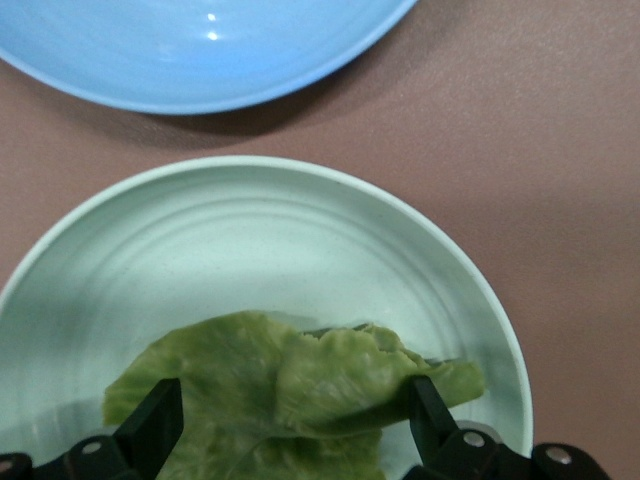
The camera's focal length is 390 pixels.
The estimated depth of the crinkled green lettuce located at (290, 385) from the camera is 13 cm.
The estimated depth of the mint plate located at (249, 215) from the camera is 14 cm.
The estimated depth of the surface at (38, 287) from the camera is 14 cm.
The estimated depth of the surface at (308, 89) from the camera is 15 cm.
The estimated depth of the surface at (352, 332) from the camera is 13 cm.
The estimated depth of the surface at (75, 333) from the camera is 15 cm.
